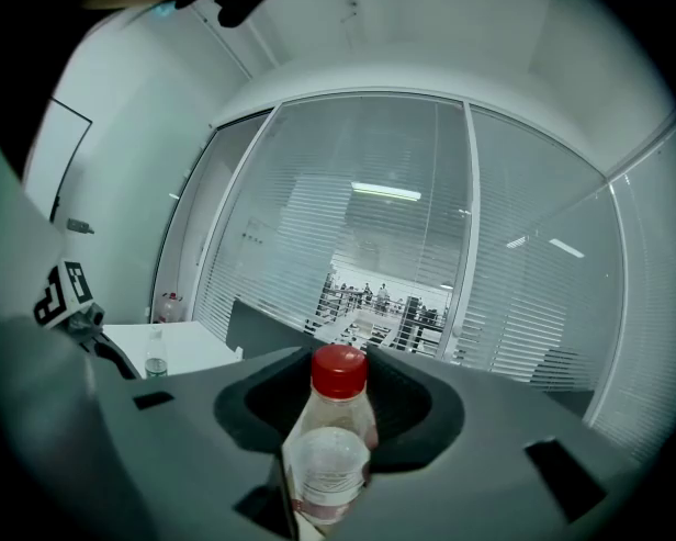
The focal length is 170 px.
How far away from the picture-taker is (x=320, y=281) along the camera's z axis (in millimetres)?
664

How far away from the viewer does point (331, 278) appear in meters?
0.652

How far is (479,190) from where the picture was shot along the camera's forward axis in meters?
0.488

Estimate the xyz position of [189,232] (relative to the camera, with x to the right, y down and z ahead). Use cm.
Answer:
(-176.1, -44.2, 153.7)

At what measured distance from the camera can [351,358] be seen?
0.100 m

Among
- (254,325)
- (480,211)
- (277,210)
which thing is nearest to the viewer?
(480,211)

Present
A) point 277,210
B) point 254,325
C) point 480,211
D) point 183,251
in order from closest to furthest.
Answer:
point 480,211, point 254,325, point 277,210, point 183,251

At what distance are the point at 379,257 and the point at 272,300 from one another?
1.626 ft

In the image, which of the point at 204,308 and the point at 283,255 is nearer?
the point at 283,255

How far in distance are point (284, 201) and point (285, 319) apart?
1.835 feet

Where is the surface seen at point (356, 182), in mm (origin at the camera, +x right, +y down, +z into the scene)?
(79, -381, 663)

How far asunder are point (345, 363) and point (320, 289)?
0.566 meters

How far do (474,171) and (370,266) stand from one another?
1.965 feet

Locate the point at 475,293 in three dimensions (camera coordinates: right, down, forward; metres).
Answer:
(0.469, 0.082, 0.468)

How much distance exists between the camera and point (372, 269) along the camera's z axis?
608 mm

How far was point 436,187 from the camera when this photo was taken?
56.6 centimetres

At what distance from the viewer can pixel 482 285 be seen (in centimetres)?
46.5

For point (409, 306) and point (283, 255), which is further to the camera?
point (283, 255)

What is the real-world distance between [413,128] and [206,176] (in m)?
2.207

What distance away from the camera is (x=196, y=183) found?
143.9 centimetres

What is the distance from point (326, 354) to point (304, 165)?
89.7cm

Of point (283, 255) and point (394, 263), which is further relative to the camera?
point (283, 255)

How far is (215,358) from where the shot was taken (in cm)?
56.1
